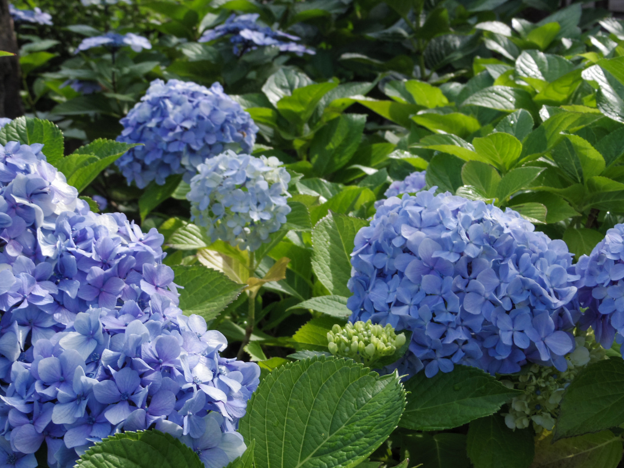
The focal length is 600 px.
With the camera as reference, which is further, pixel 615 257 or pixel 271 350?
pixel 271 350

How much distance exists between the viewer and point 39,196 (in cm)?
104

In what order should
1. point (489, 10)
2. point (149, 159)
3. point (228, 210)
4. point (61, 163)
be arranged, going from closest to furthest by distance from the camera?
point (61, 163) → point (228, 210) → point (149, 159) → point (489, 10)

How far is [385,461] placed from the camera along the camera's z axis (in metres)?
1.34

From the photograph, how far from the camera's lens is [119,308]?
0.99m

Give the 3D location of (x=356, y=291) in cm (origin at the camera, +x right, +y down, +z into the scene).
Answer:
(9, 12, 123)

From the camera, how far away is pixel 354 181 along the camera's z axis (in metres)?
2.60

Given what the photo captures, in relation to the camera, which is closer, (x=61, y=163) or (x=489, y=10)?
(x=61, y=163)

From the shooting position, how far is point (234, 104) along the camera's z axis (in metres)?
2.15

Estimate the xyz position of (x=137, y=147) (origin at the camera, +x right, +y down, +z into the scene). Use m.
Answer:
(-0.61, -0.30, 2.06)

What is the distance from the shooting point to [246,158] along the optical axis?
5.30ft

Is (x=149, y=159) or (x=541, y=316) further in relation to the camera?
(x=149, y=159)

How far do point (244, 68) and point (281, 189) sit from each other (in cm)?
179

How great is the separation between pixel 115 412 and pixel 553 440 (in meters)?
0.73

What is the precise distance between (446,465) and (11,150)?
1.05 m

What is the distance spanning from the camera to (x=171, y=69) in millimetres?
3154

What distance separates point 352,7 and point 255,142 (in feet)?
5.22

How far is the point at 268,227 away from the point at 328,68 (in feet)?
6.98

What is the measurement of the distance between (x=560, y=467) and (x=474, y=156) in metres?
0.79

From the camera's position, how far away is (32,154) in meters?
1.11

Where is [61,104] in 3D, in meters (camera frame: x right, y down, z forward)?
(-1.30, -0.67, 3.05)

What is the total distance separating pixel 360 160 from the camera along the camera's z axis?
247 centimetres

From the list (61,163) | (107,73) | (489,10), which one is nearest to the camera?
(61,163)
